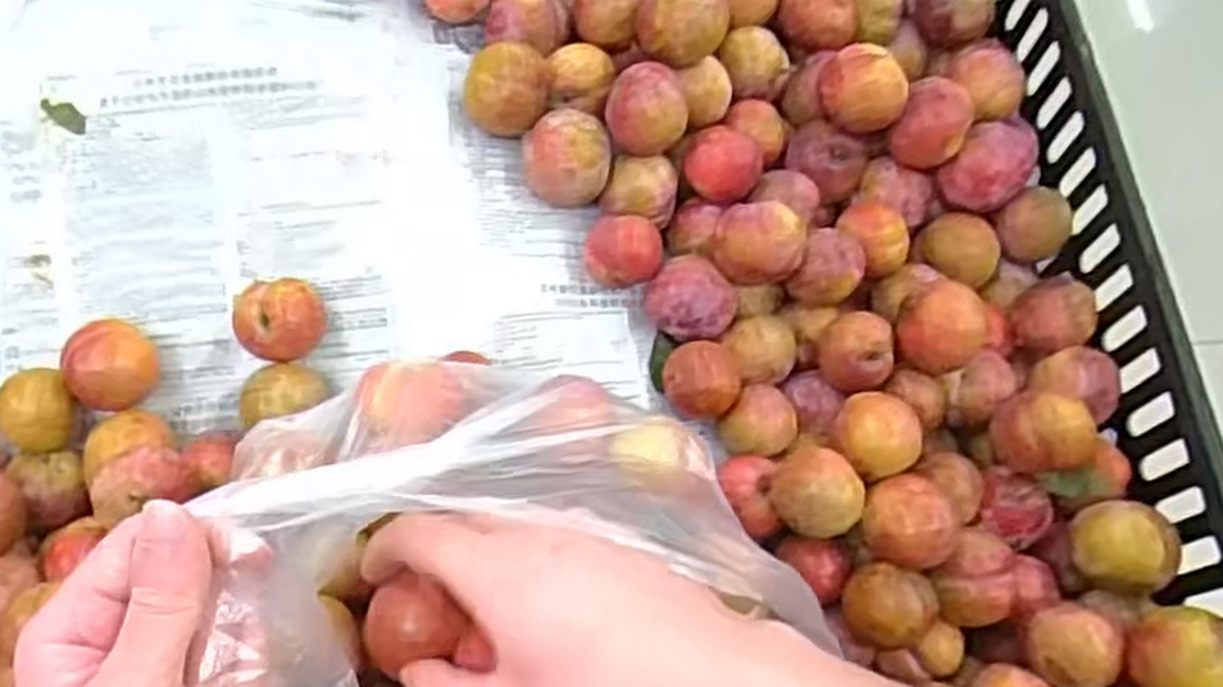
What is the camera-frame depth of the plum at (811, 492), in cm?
47.4
